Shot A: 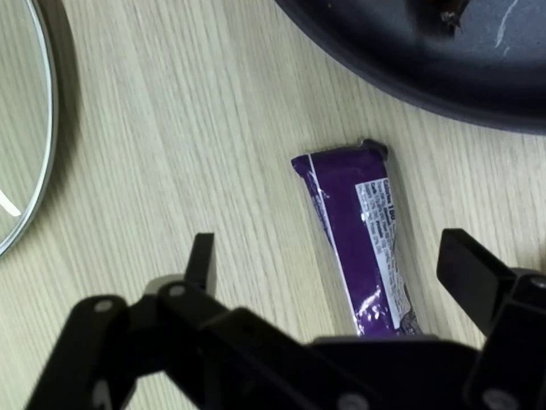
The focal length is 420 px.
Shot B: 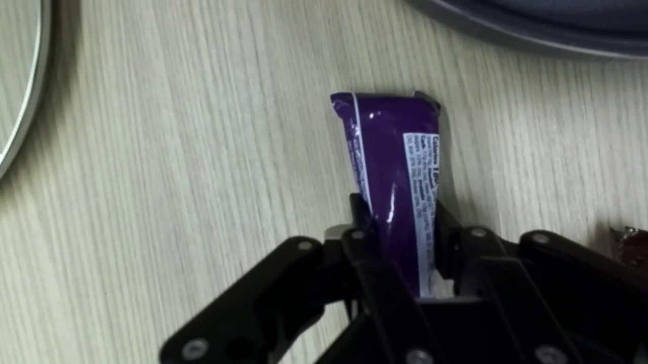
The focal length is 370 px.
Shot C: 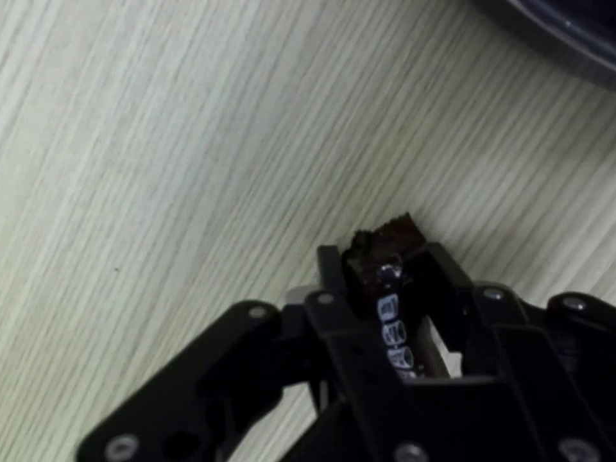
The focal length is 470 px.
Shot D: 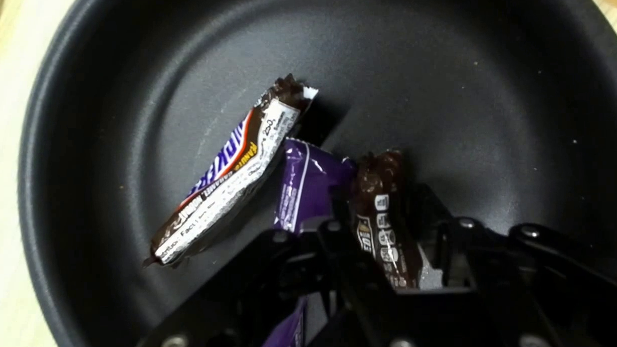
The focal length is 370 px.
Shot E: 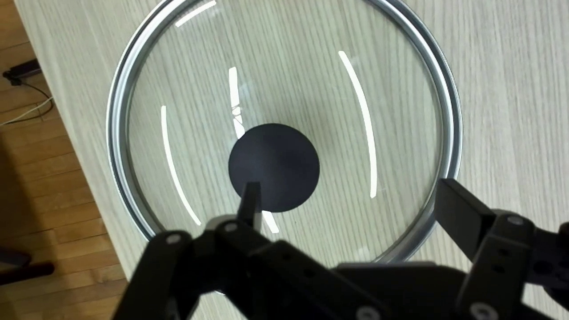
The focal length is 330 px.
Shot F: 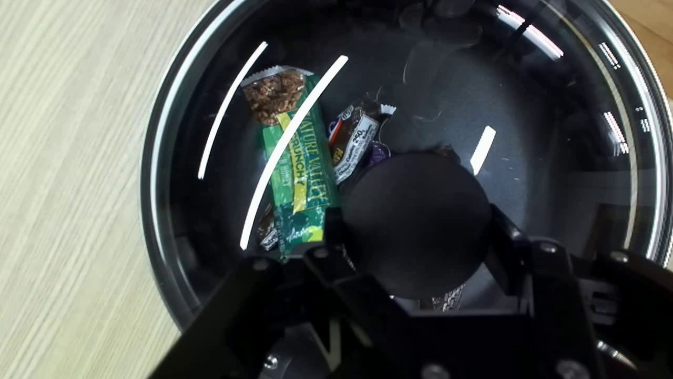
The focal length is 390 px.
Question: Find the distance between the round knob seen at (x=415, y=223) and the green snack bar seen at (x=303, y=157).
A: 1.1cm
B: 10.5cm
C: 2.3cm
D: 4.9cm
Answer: B

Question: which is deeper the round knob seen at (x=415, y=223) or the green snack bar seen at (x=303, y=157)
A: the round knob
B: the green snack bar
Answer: B

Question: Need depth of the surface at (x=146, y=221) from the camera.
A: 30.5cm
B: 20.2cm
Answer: B

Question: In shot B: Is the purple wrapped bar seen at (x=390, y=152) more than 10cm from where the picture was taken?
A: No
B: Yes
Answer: B

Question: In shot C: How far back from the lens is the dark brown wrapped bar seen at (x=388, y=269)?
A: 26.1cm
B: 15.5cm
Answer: B

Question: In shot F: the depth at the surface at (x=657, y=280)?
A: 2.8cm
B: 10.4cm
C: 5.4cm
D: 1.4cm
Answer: B

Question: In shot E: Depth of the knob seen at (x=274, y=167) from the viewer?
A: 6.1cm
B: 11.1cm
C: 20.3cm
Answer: C

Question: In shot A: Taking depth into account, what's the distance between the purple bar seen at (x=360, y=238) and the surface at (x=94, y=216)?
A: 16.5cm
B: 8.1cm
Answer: A

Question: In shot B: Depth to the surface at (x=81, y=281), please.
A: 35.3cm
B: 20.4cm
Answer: B

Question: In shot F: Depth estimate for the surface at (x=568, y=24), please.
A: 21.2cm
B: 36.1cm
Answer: A

